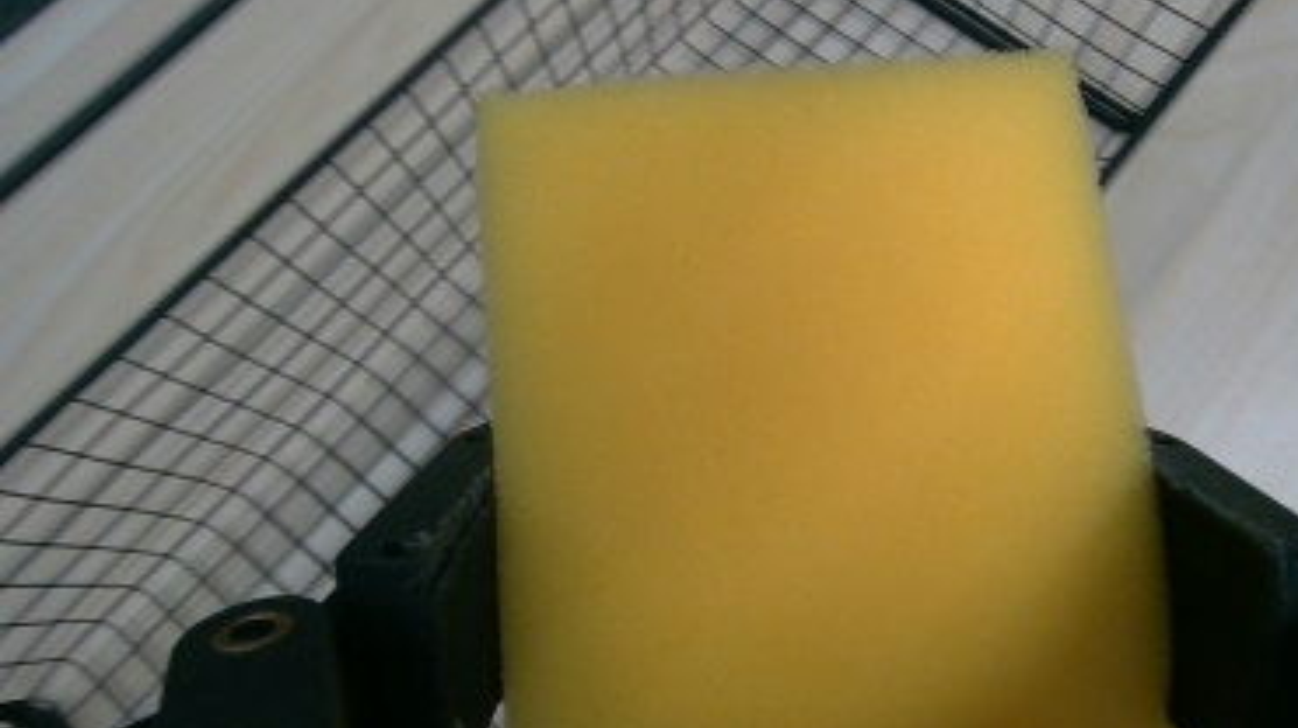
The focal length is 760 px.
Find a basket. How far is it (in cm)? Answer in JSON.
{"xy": [225, 358], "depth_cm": 24.4}
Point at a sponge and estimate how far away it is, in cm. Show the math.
Location: (806, 449)
Edges: (499, 476), (1146, 439)
Apparent size = sqrt((1146 - 499)**2 + (476 - 439)**2) = 648 px
Real size ~ 6.9 cm
Distance from the camera = focal length * real size / apparent size = 760 * 6.9 / 648 = 8.1 cm
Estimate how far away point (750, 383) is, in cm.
7.7
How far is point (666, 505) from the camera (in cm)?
7.5
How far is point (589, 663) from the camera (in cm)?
7.4
